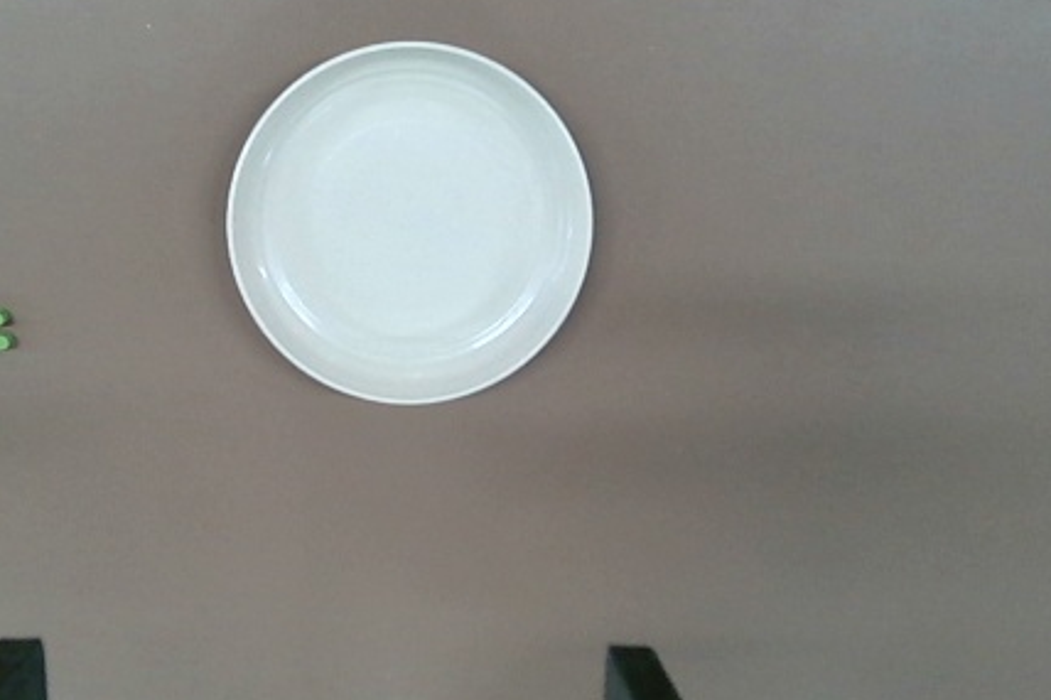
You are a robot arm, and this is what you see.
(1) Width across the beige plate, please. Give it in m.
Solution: Best guess: 0.199 m.
